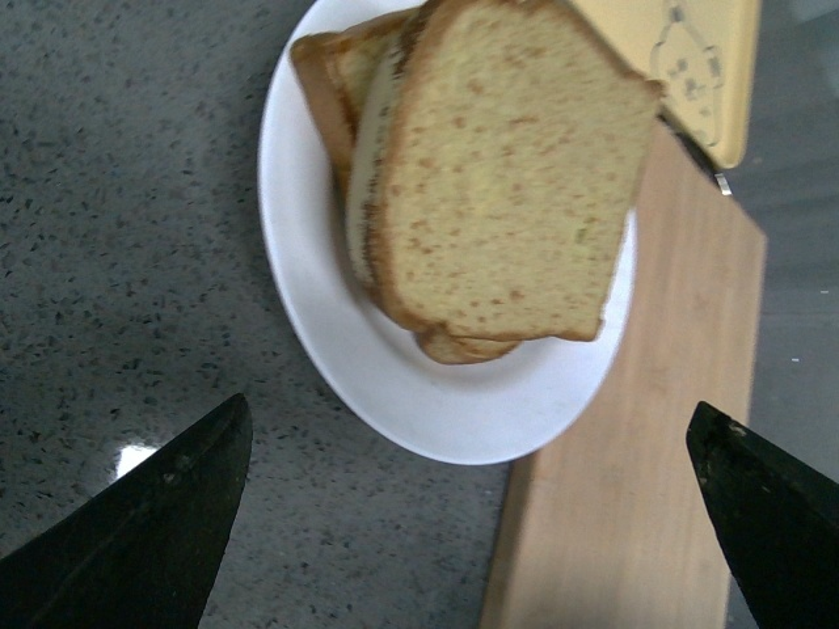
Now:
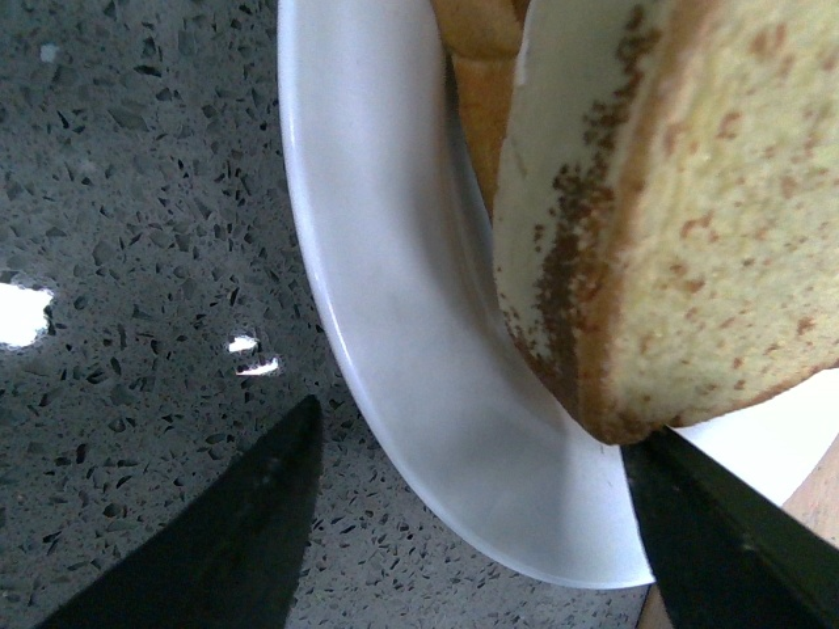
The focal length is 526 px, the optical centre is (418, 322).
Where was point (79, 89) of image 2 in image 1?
[158, 180]
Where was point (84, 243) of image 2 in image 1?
[152, 249]
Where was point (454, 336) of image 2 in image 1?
[338, 300]
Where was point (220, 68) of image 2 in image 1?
[222, 173]
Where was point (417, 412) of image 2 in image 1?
[319, 328]
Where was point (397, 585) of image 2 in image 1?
[313, 479]
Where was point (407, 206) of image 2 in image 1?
[312, 232]
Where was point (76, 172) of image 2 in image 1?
[152, 216]
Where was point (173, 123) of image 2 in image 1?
[198, 197]
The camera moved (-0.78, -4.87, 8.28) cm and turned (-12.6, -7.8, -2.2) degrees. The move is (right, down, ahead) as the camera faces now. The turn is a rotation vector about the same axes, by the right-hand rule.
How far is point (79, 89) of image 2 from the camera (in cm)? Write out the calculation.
In image 1: (158, 180)
Lens distortion: small
With the camera's turn undone = (158, 180) rotated by (12.6, 7.8, 2.2) degrees = (232, 49)
Parallax in x = 232 − 79 = 153 px
Pixels from centre = 232 − 418 = -186 px
Depth = (focal length × move right − pixels from centre × move ahead) / parallax = (526 × (-0.78) − (-186) × 8.28) / 153 = (-410.28 − (-1540.08)) / 153 = 1129.8 / 153 = 7.4 cm
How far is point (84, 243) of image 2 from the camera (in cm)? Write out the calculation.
In image 1: (152, 249)
Lens distortion: small
With the camera's turn undone = (152, 249) rotated by (12.6, 7.8, 2.2) degrees = (230, 124)
Parallax in x = 230 − 84 = 146 px
Pixels from centre = 230 − 418 = -188 px
Depth = (focal length × move right − pixels from centre × move ahead) / parallax = (526 × (-0.78) − (-188) × 8.28) / 146 = (-410.28 − (-1556.64)) / 146 = 1146.36 / 146 = 7.9 cm
